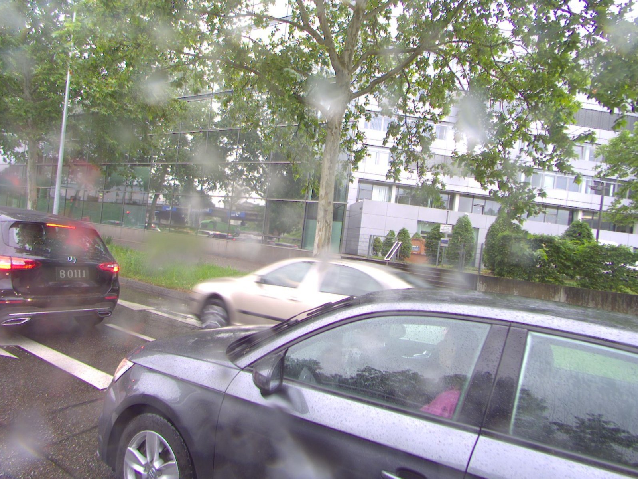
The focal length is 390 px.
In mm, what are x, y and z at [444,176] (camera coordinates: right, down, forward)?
(3711, -1792, 11991)

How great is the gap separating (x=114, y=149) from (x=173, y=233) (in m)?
8.40

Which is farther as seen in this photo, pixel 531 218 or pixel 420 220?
pixel 420 220

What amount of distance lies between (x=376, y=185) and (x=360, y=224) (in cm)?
935

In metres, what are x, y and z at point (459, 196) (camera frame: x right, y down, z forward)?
(16.00, -4.71, 46.14)

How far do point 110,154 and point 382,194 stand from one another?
33.3 m

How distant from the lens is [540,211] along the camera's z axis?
887 cm

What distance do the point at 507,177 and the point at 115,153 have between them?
14758 mm

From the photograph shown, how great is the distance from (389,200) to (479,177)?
37.9m

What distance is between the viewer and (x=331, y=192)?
9.89 metres

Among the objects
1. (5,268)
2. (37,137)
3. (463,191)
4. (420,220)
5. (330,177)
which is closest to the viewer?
(5,268)

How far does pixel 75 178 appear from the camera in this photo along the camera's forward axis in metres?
44.9

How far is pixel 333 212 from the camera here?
10.1 meters

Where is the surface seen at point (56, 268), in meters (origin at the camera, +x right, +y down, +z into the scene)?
(-3.13, 0.34, 4.53)

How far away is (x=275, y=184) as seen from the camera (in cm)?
2945

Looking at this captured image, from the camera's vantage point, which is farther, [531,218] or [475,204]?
[475,204]

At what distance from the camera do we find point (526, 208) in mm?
8834

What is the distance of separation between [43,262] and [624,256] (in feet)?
57.3

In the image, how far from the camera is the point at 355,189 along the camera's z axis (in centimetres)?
4399

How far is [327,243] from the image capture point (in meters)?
9.96

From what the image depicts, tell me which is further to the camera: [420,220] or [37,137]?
[420,220]

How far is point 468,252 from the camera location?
67.1 ft

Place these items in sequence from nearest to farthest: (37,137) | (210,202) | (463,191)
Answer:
(37,137), (210,202), (463,191)
